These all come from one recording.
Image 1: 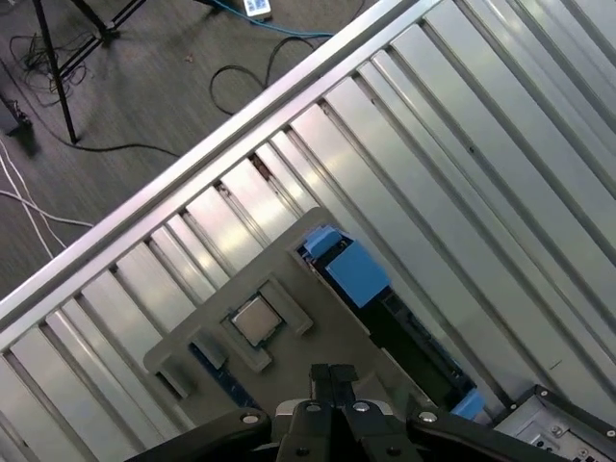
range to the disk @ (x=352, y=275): 7.2 inches
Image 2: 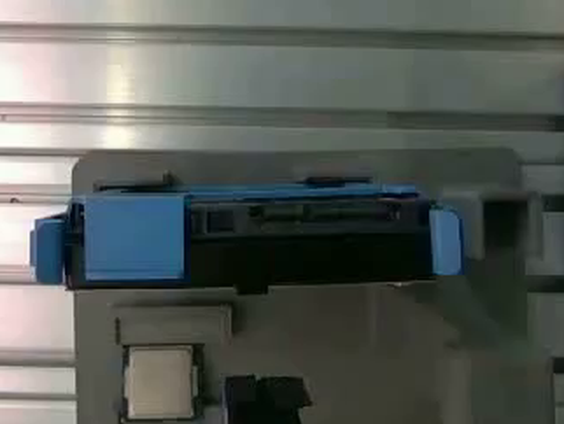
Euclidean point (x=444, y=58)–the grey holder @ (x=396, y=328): 5.3 inches
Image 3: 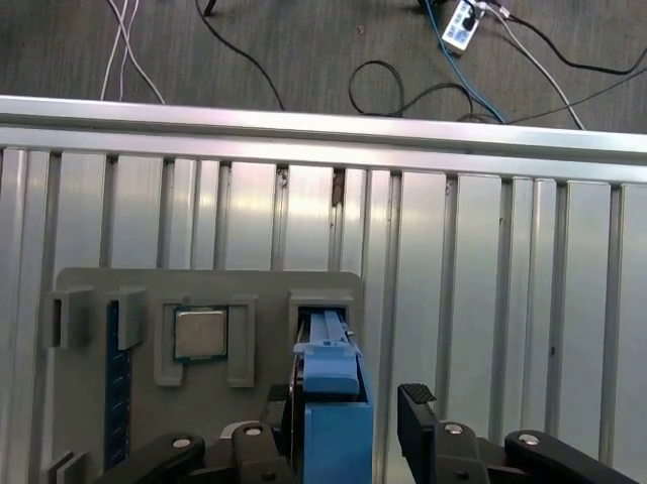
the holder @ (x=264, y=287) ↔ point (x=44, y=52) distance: 50.4 inches
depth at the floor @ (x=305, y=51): 44.6 inches
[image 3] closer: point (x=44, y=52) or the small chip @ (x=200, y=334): the small chip @ (x=200, y=334)
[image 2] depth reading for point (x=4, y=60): 12.9 inches
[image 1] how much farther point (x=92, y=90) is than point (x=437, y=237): 32.9 inches
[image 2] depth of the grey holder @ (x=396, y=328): 13.6 inches
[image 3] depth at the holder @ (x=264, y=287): 10.6 inches
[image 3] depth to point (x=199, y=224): 11.0 inches
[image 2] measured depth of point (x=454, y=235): 7.2 inches
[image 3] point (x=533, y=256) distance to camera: 11.2 inches
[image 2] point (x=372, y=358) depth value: 13.6 inches
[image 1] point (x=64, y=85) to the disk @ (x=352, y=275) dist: 53.6 inches
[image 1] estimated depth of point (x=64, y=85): 46.7 inches
